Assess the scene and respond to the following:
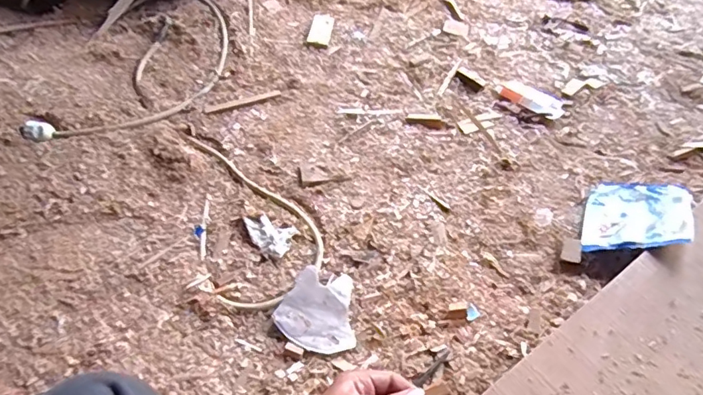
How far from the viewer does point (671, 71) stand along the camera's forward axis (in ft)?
3.67

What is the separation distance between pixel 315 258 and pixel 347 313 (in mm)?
110

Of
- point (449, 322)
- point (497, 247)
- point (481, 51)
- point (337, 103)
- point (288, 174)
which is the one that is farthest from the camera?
point (481, 51)

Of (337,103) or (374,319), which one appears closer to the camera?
(374,319)

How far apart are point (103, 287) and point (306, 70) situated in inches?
23.46

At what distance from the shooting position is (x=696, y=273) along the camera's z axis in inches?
28.28

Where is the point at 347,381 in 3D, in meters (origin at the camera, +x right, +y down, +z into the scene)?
(-0.003, 0.166, 0.462)

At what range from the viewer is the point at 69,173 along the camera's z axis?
0.90 meters

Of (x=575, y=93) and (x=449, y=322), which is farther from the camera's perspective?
(x=575, y=93)

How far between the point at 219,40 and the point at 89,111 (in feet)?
1.01

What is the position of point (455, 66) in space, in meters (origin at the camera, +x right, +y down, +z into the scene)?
(0.227, -0.286, 1.120)

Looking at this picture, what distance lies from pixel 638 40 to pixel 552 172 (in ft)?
1.67

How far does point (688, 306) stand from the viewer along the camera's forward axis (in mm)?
689

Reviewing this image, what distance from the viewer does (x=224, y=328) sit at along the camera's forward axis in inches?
28.99

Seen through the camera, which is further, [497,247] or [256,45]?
[256,45]

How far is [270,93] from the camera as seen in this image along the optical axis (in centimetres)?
106.6

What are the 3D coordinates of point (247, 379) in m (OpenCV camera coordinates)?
(-0.141, 0.246, 0.697)

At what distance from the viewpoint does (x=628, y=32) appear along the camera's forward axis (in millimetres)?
1222

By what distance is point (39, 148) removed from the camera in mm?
923

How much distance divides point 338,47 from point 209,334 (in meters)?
0.70

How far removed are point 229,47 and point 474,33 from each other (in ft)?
1.84

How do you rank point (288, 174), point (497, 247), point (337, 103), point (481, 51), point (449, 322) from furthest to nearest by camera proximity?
point (481, 51) → point (337, 103) → point (288, 174) → point (497, 247) → point (449, 322)

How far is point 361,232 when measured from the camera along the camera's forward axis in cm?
83.5
